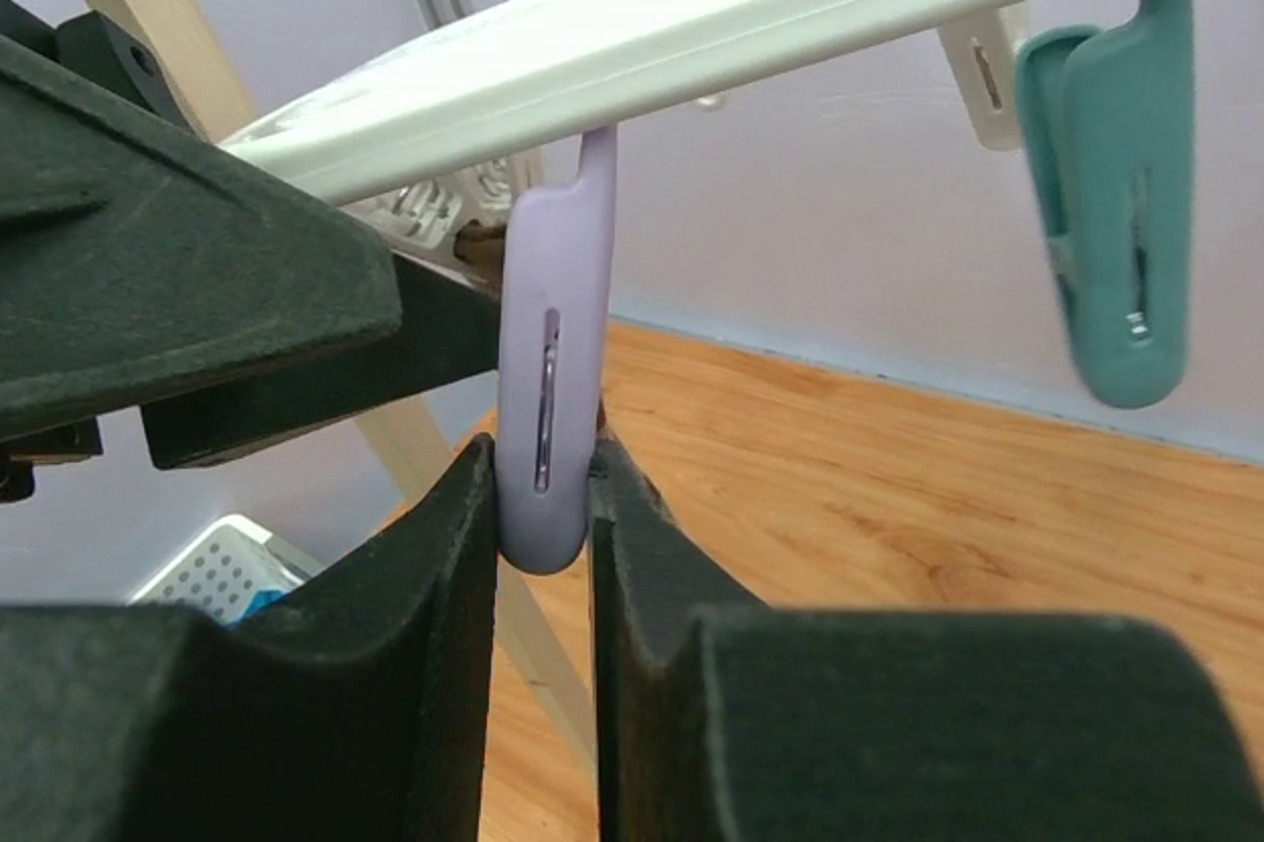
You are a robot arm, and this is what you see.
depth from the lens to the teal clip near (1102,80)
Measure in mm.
about 115 mm
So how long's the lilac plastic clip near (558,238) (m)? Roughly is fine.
about 0.06 m
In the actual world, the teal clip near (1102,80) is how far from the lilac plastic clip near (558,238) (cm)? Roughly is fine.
about 8 cm
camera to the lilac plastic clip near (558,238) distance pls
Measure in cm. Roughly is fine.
about 12 cm
